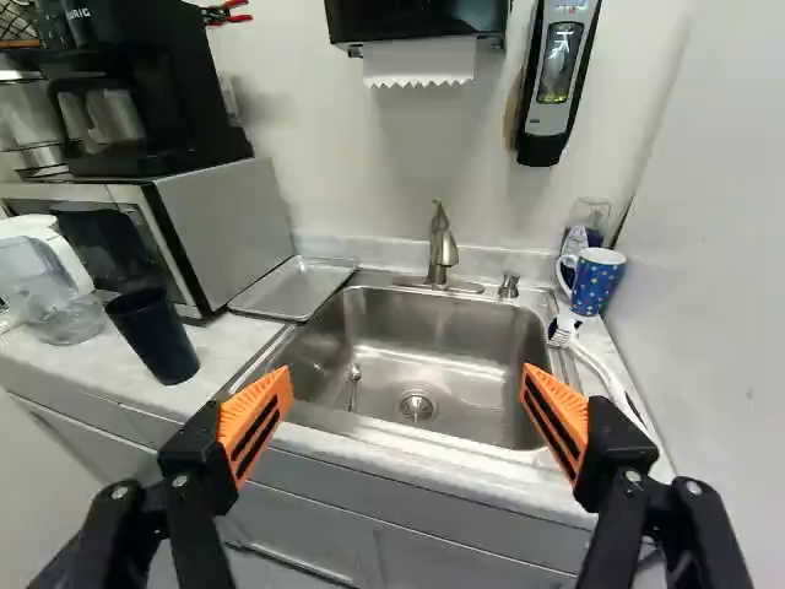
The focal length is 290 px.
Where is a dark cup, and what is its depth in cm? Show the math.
Pixel: (152, 338)
Opposite edges: (130, 292), (185, 381)
Apparent span = √((185 - 130)² + (381 - 292)²) = 105 px
True span ≈ 17.8 cm
Distance from the camera = focal length · true span / apparent span = 290 · 17.8 / 105 = 49.2 cm
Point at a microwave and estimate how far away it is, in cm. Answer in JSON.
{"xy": [215, 227], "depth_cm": 65.9}
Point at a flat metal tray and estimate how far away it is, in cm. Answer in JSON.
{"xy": [294, 288], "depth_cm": 80.8}
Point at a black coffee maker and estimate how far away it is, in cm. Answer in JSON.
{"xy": [129, 73], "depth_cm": 51.7}
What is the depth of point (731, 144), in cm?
35.9
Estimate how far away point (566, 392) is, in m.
0.14
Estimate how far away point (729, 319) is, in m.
0.33
